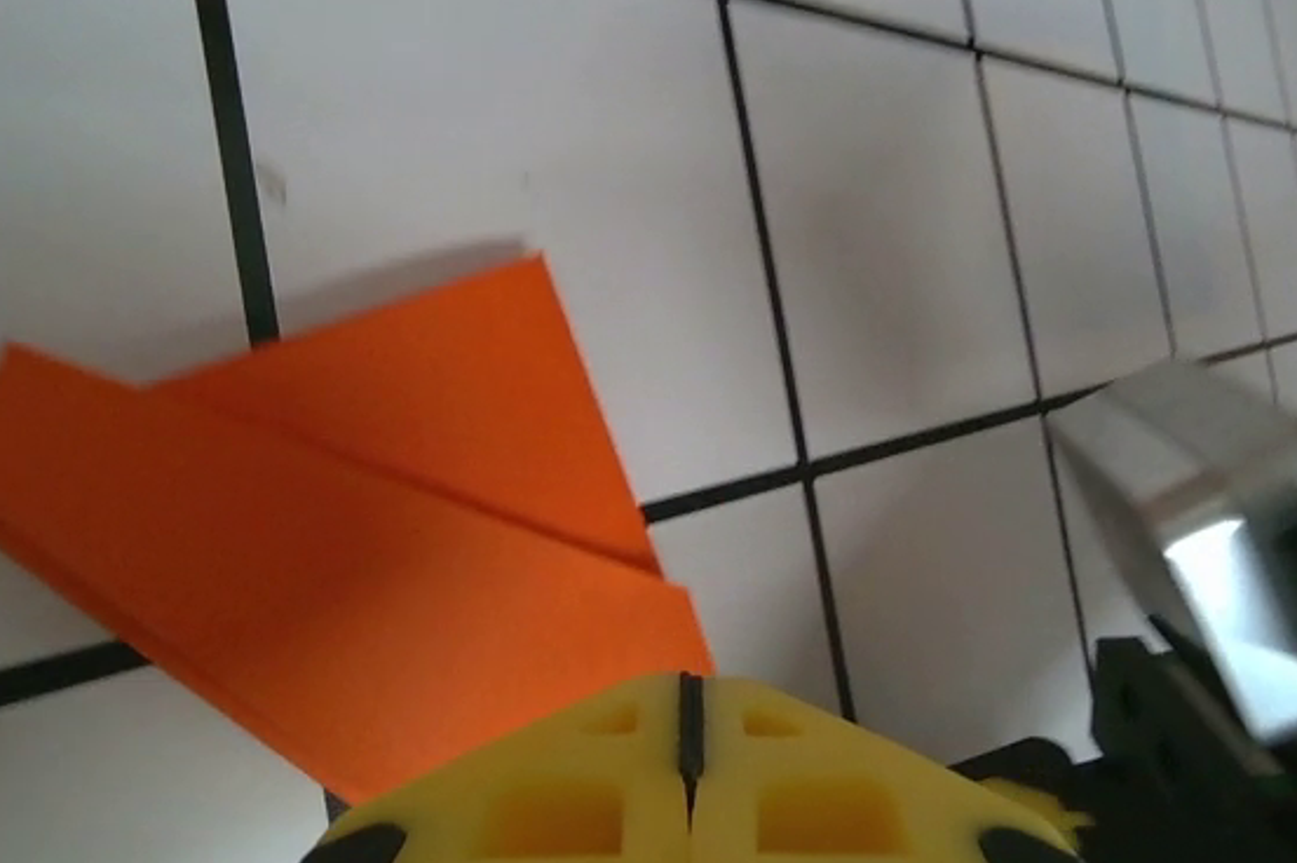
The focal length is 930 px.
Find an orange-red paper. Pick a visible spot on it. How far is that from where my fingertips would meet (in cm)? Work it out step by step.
Where the fingertips would meet: at (692, 723), depth ≈ 9.4 cm
Orange-red paper: at (362, 615), depth ≈ 12.3 cm
Ahead = object depth - fingertip depth = 12.3 - 9.4 = 2.9 cm
Right of the fingertips ≈ -4.3 cm
Down from the fingertips ≈ -0.4 cm
Distance = √(ahead² + right² + down²) = √(2.9² + (-4.3)² + (-0.4)²) = 5.2 cm
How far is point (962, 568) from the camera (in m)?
0.22
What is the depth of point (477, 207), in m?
0.14
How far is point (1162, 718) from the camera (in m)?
0.16
